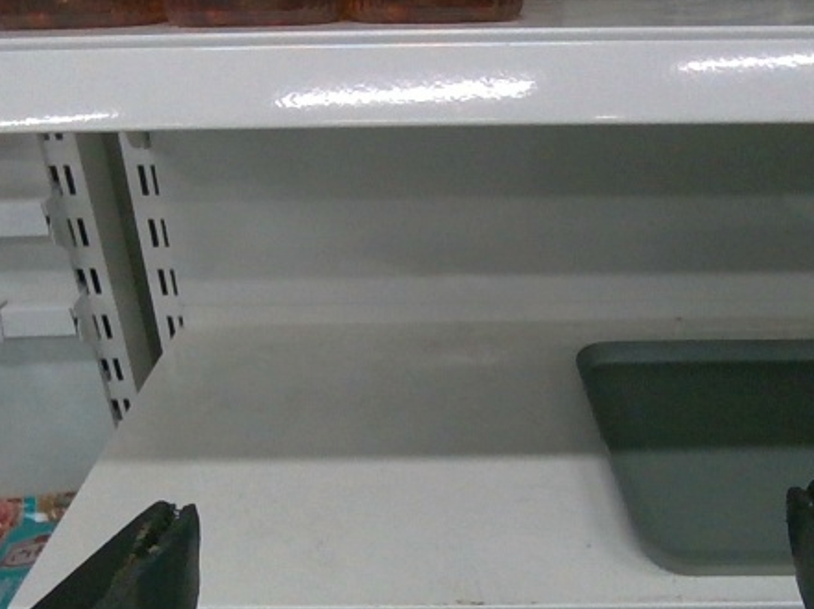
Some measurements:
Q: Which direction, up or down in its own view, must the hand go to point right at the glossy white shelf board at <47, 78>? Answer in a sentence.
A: Pointing the TCP at the glossy white shelf board at <47, 78> means moving it in the image up.
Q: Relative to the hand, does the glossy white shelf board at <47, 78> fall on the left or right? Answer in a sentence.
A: To bring the tool in line with the glossy white shelf board at <47, 78>, nudge it left.
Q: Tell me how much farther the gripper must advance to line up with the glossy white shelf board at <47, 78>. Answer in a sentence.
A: The axial distance from the jaws to the glossy white shelf board at <47, 78> is 0.179 m.
